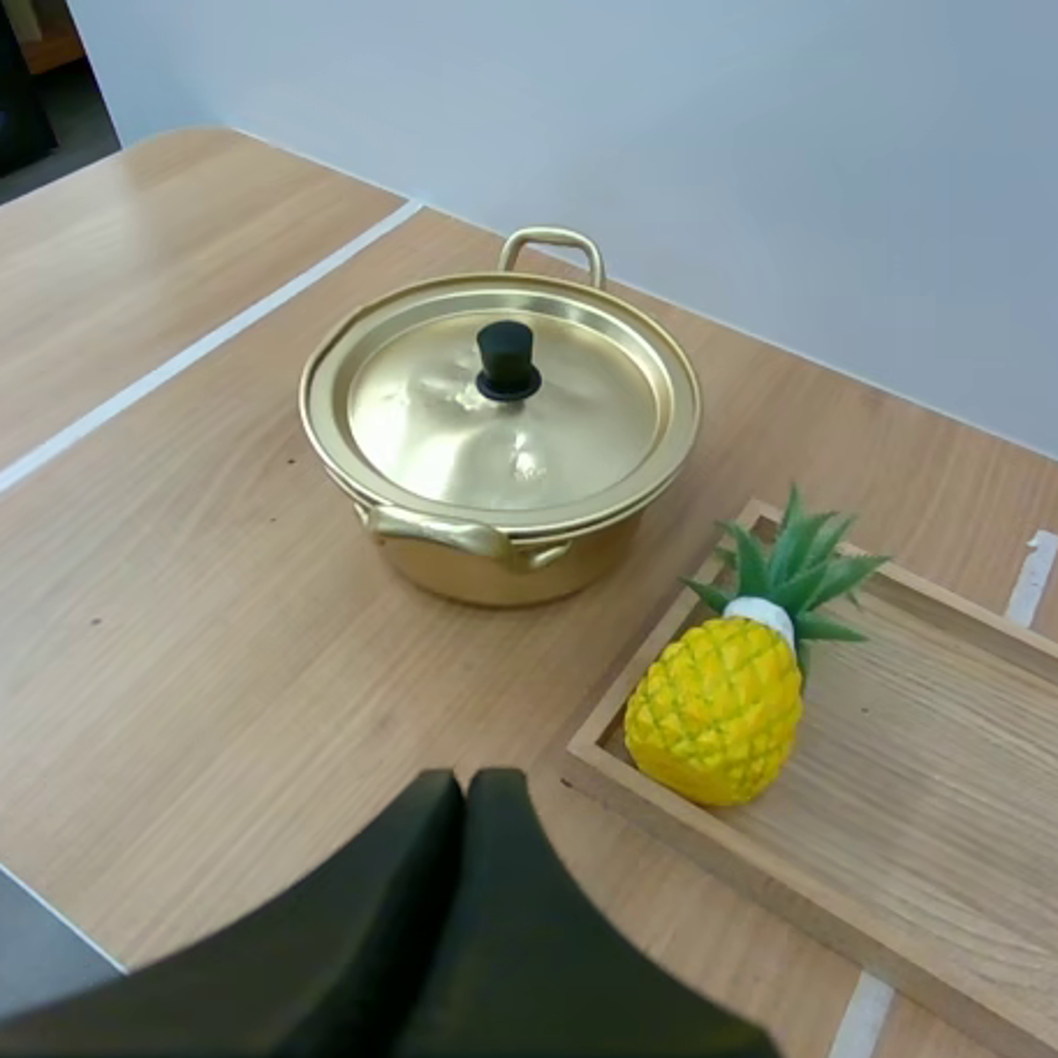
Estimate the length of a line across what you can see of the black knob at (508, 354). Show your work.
True size ≈ 3.3 cm
Edges: (508, 320), (508, 401)
Apparent size = 401 − 320 = 81 px
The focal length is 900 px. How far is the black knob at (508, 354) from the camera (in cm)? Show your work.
Distance from the camera = focal length × true size ÷ apparent size = 900 × 3.3 ÷ 81 = 36.7 cm
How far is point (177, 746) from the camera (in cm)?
35.2
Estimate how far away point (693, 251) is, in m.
0.528
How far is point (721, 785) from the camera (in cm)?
30.3
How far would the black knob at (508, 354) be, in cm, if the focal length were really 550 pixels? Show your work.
Distance from the camera = focal length × true size ÷ apparent size = 550 × 3.3 ÷ 81 = 22.4 cm
